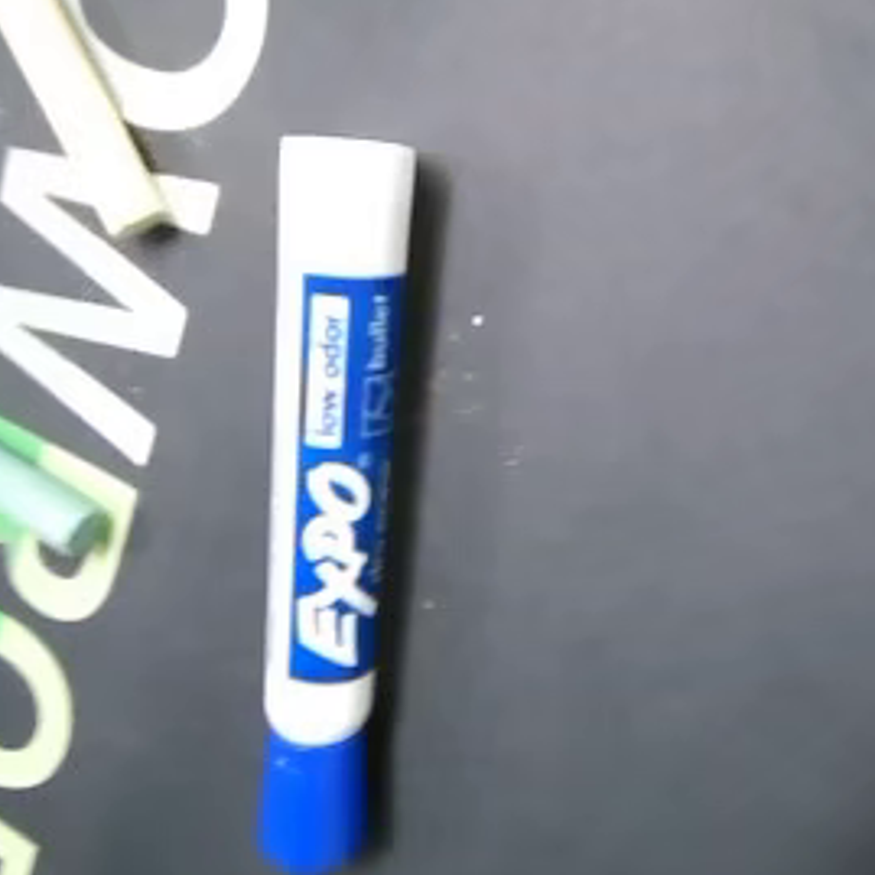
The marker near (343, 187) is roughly 1.7cm across.
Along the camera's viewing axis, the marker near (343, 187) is 15.3cm out.
